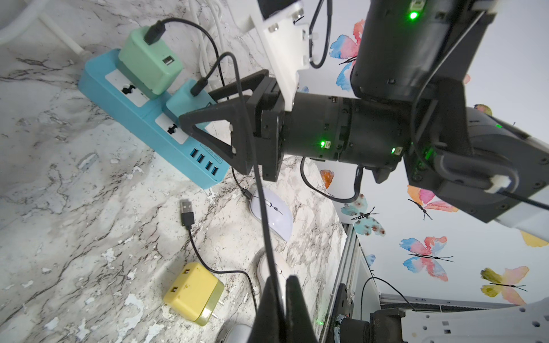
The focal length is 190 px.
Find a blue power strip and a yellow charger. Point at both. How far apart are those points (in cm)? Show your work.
Blue power strip: pixel (147, 117), depth ≈ 19.6 cm
Yellow charger: pixel (193, 295), depth ≈ 19.2 cm
Offset in the image plane ≈ 17.5 cm
Depth offset = 19.6 - 19.2 = 0.4 cm
Straight-line distance = sqrt(offset in the image plane^2 + depth offset^2) = sqrt(17.5^2 + 0.4^2) = 17.5 cm
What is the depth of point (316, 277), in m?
0.421
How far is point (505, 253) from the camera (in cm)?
50.0
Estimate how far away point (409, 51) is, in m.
0.107
